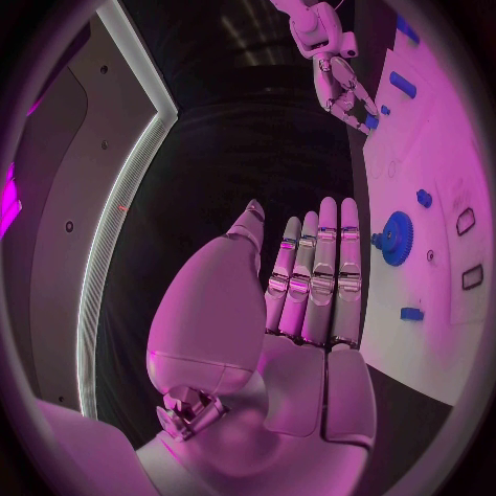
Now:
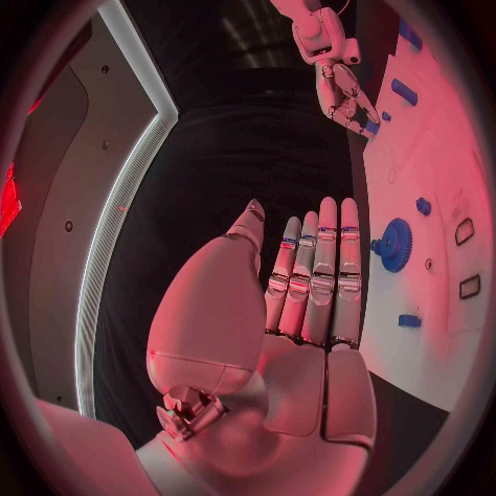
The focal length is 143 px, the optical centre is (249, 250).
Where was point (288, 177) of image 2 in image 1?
[288, 174]
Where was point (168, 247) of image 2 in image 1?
[169, 246]
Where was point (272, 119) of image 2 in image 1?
[272, 117]
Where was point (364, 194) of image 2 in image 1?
[364, 188]
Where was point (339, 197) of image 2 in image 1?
[339, 196]
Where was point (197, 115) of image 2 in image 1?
[196, 114]
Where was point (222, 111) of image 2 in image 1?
[221, 109]
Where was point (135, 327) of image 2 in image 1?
[136, 326]
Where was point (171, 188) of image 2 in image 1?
[170, 187]
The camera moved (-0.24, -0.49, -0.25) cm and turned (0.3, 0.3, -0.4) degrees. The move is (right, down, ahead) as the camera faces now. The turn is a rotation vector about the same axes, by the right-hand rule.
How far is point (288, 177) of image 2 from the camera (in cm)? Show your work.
Match in image 1: (288, 174)
Lens distortion: too large to triangulate
Depth by eye ≈ 64.0 cm
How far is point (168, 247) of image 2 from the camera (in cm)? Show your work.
Match in image 1: (169, 246)
Lens distortion: too large to triangulate
Depth by eye ≈ 70.6 cm
